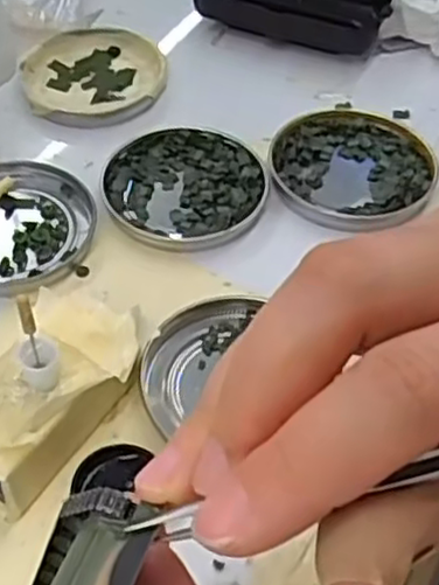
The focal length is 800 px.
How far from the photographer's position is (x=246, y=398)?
5.76 inches

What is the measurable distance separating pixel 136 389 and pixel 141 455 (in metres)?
0.029

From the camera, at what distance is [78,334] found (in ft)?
0.971

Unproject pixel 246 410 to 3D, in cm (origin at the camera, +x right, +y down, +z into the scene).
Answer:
(0.5, 2.1, 14.6)

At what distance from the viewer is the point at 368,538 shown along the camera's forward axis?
13.4 cm

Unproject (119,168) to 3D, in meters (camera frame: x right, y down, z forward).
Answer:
(-0.051, -0.062, 0.399)

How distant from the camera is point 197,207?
15.17 inches

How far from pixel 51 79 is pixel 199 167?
0.368 ft

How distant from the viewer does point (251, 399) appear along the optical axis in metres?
0.146

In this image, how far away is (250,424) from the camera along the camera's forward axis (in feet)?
0.481

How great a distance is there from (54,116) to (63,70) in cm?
4.1

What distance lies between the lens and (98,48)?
1.526 ft

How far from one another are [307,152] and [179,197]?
0.236 ft

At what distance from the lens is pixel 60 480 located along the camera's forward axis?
0.962ft

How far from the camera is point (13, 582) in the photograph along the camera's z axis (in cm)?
27.0

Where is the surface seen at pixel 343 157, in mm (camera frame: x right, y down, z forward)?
(62, -69, 417)

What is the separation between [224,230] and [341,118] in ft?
0.330
